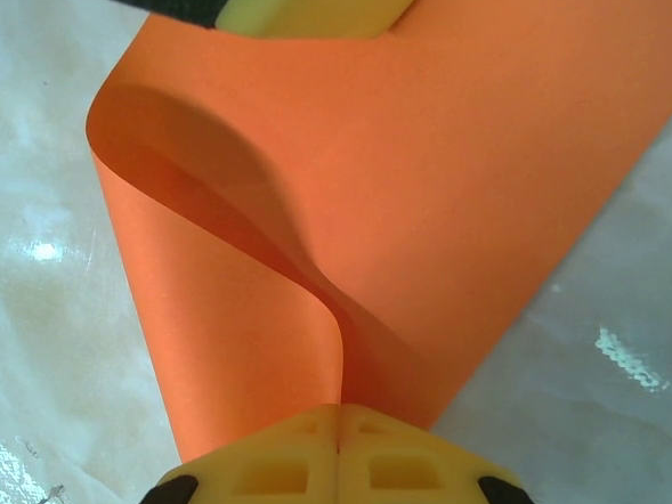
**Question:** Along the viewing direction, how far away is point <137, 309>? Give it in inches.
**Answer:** Close to 4.2 in.

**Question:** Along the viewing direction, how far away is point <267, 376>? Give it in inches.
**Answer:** Close to 3.9 in.

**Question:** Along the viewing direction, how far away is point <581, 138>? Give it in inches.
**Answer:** Close to 3.1 in.

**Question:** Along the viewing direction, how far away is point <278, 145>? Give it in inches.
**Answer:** Close to 3.6 in.

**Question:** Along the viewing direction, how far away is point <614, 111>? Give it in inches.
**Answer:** Close to 3.0 in.

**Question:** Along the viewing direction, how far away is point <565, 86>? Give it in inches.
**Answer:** Close to 3.0 in.

